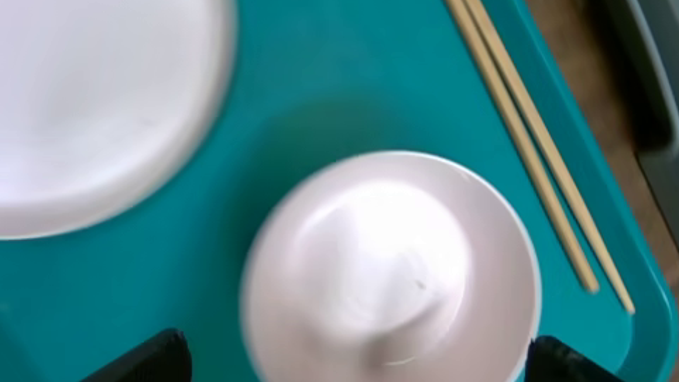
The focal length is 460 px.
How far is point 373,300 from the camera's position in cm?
21.2

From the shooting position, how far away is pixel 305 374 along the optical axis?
7.63 inches

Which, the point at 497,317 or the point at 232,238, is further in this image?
the point at 232,238

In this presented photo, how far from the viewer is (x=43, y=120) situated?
0.694ft

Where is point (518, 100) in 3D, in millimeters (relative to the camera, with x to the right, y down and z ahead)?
(90, -45, 225)

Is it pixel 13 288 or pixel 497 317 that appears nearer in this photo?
pixel 497 317

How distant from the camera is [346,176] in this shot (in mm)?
205

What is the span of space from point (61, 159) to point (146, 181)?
4.2 cm

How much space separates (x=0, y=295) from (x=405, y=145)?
203 mm

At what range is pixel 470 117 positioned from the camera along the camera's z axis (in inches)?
8.94

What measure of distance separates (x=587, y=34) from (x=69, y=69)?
252mm

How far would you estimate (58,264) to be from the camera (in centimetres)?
21.9

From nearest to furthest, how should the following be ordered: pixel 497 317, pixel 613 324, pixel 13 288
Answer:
pixel 497 317 < pixel 13 288 < pixel 613 324

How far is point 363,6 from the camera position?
0.220 m

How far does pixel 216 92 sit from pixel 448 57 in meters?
0.113

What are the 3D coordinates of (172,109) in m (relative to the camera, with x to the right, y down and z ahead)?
(-0.076, -0.037, 0.213)

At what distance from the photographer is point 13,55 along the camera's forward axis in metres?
0.209

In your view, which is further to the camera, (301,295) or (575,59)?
(575,59)

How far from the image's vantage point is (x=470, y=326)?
0.202 meters

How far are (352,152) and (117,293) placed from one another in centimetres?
13.0

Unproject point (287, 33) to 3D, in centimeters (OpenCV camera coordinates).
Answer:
(-2.4, -7.5, 21.8)

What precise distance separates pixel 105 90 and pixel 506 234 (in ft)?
0.619

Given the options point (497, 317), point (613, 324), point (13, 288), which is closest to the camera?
point (497, 317)
